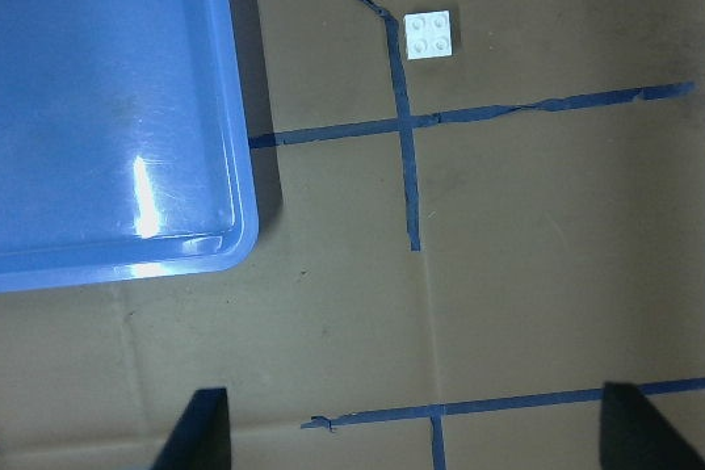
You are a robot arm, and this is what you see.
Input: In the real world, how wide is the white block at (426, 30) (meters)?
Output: 0.031 meters
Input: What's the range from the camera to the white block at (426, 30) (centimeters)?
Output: 43.5 centimeters
